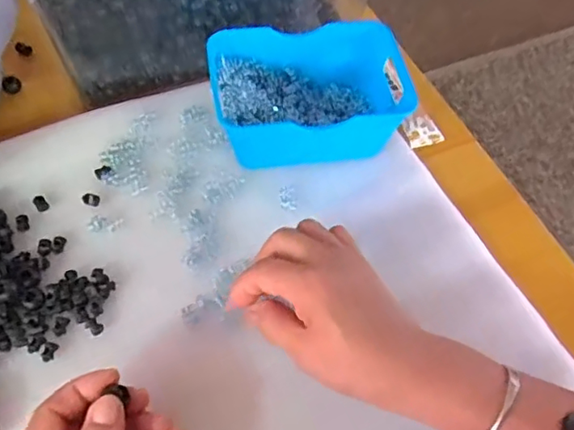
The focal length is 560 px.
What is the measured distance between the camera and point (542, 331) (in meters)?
0.396

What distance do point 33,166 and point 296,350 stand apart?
0.262 meters

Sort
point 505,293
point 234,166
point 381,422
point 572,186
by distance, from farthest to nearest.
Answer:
point 572,186 > point 234,166 > point 505,293 > point 381,422

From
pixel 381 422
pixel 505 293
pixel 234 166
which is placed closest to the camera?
pixel 381 422

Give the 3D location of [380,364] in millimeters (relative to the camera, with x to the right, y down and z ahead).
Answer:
(52, 84, 314)

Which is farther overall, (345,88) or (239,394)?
(345,88)

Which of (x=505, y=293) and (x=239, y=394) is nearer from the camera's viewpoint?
(x=239, y=394)

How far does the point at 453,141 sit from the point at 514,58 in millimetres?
980

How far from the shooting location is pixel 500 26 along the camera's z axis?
5.150 feet

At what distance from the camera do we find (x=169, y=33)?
491mm

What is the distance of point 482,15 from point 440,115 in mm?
1218

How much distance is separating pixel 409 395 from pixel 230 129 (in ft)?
0.727

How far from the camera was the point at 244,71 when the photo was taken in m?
0.458

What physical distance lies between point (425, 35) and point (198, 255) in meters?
1.181

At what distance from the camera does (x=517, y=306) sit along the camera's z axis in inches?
15.94

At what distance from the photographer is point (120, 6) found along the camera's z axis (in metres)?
0.490

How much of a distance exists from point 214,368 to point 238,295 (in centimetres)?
5.4

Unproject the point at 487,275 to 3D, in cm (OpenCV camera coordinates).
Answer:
(14.9, 4.5, 41.7)

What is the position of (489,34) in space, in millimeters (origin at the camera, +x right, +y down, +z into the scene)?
(567, -506, 1576)

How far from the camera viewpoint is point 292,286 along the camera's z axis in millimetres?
328

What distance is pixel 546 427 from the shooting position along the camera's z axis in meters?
0.295

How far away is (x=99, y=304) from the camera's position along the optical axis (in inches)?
15.15
